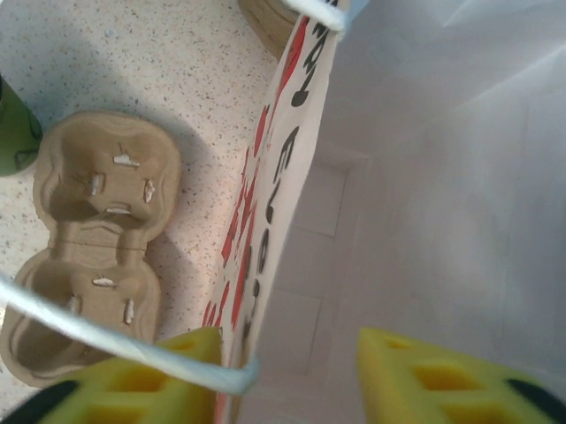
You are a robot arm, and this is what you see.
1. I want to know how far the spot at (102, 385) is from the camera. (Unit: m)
0.064m
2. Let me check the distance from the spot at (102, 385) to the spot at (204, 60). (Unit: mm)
346mm
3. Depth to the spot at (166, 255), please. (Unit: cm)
31.7cm
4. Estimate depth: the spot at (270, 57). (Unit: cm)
36.7cm
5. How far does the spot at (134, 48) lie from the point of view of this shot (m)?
0.335m
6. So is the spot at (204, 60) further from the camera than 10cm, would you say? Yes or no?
Yes
